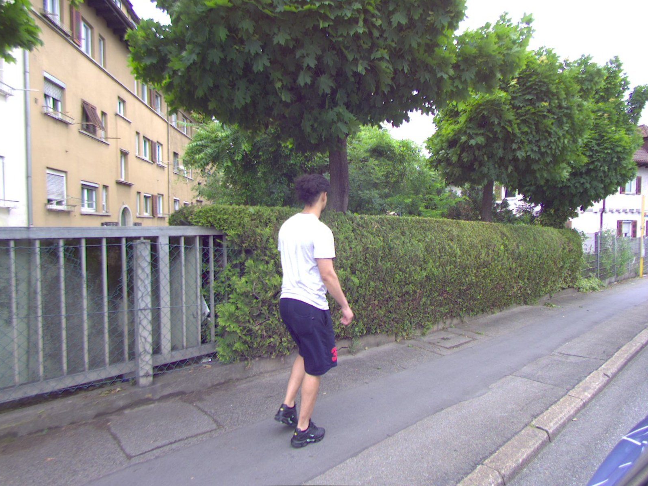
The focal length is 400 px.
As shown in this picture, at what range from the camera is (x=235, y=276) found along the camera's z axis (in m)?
3.65

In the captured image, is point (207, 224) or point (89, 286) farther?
point (207, 224)

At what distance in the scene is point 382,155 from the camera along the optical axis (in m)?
12.5

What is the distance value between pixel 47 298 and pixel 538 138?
733cm

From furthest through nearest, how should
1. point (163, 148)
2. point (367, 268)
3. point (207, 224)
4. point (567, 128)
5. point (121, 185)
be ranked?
point (163, 148) > point (121, 185) > point (567, 128) > point (367, 268) > point (207, 224)

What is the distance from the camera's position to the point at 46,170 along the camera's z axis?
41.3 ft

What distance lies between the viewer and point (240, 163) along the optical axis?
12980mm

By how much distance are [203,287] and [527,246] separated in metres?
6.59

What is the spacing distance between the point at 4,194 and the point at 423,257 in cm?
1142

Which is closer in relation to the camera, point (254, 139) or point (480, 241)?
point (254, 139)

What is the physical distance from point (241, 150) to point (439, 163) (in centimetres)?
573

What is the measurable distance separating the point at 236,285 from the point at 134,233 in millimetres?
934

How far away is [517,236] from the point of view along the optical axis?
25.0 ft

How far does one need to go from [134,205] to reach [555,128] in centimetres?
1852

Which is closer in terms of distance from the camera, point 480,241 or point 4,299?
point 4,299

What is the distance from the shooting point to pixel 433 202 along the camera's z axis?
46.8 ft

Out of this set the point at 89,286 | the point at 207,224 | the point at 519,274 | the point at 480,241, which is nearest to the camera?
the point at 89,286

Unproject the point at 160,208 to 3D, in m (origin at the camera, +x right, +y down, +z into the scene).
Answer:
(-10.02, -2.04, 24.27)

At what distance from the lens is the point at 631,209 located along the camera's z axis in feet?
89.9

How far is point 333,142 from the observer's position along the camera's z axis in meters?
4.59

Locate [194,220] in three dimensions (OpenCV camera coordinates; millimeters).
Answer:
(-1151, -194, 3541)

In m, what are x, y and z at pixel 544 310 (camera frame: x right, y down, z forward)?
(4.21, 1.23, 7.82)

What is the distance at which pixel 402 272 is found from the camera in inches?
204
